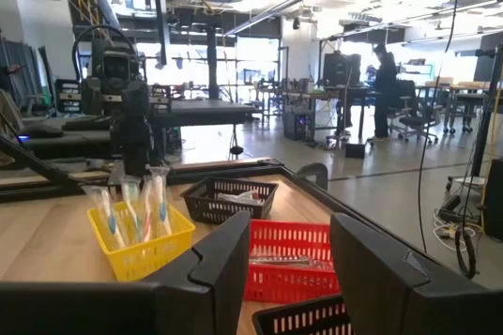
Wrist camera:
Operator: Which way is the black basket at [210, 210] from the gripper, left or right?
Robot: Left
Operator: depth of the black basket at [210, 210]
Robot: 530 millimeters
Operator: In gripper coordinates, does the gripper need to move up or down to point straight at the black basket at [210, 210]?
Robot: Down
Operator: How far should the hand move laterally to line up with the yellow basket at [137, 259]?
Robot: Left 173 millimeters
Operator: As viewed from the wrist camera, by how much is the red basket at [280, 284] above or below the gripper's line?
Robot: Down 186 millimeters
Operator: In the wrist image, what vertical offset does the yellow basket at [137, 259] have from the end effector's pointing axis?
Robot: Down 180 millimeters
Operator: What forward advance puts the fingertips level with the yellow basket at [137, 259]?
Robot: 219 millimeters
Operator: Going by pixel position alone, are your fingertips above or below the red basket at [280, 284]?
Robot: Above
